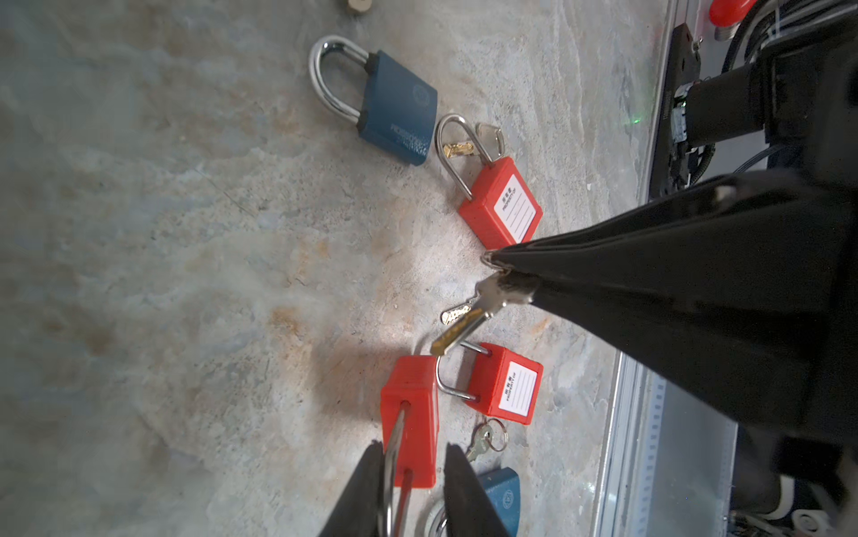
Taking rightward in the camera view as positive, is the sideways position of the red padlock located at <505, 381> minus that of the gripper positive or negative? positive
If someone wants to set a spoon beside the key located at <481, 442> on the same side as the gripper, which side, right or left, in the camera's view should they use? left
